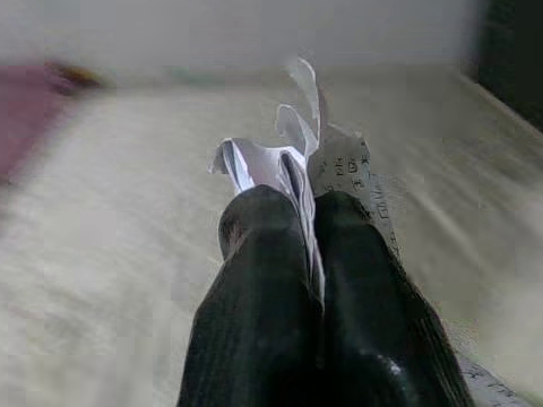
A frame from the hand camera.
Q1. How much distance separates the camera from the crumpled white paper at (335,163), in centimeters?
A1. 11.4 cm

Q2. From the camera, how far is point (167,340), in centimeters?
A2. 55.8 cm

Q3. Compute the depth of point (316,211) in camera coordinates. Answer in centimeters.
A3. 8.2 cm

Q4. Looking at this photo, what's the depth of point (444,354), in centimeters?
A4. 6.3 cm

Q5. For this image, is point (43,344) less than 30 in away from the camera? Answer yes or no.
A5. Yes

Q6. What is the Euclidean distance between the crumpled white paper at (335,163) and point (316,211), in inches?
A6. 1.3 in

